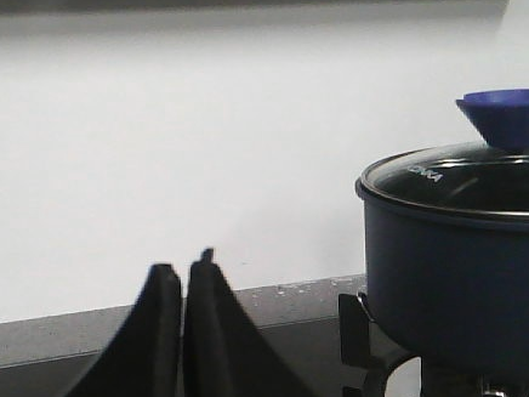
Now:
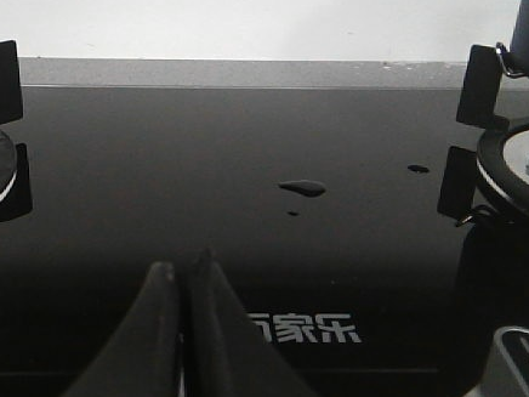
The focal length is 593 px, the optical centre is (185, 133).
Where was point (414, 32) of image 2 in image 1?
[299, 255]
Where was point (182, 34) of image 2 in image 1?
[87, 286]
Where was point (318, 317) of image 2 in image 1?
out of view
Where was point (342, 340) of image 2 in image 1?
out of view
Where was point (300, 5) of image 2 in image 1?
[194, 245]
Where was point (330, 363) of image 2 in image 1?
out of view
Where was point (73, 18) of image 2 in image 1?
out of view
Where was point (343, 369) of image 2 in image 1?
out of view
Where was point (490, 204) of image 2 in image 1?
out of view
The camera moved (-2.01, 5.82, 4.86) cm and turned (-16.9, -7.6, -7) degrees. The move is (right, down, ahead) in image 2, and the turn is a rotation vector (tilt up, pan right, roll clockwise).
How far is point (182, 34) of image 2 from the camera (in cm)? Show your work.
Same point in image 1: (87, 286)
Lens distortion: small
With the camera's turn undone = (87, 286) rotated by (16.9, 7.6, 7) degrees = (162, 99)
Parallax in y = 99 - 34 = 65 px
Pixels from centre = 99 - 133 = -34 px
Depth = (focal length * move down - pixels from centre * move ahead) / parallax = (593 * 5.82 - (-34) * 4.86) / 65 = (3451.26 - (-165.24)) / 65 = 3616.5 / 65 = 55.6 cm
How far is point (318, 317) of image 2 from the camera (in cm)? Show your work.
Same point in image 1: out of view, so can't triangulate
Estimated depth ≈ 23.1 cm
